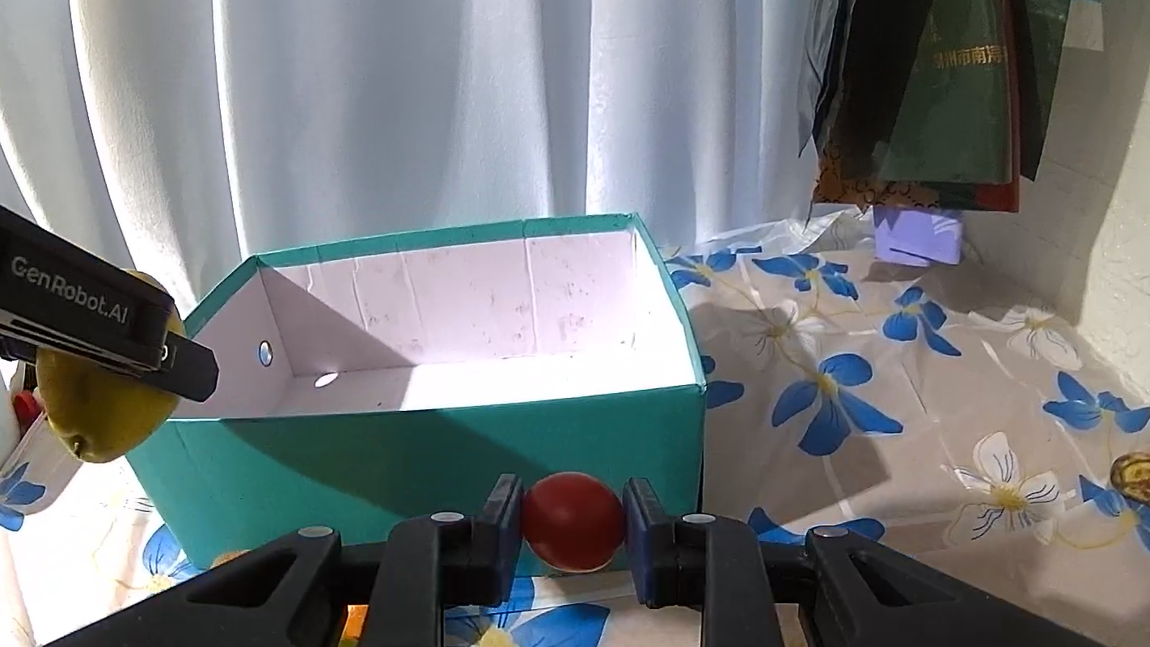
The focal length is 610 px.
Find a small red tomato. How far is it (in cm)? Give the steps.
Location: (572, 519)
Edges: (572, 472), (572, 572)
Apparent size = 572 − 472 = 100 px
True size ≈ 2.1 cm
Depth = focal length × true size / apparent size = 610 × 2.1 / 100 = 12.8 cm
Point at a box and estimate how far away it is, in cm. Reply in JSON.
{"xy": [389, 374], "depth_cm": 44.8}
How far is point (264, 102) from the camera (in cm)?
44.5
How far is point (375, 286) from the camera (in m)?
0.418
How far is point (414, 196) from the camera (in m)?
0.547
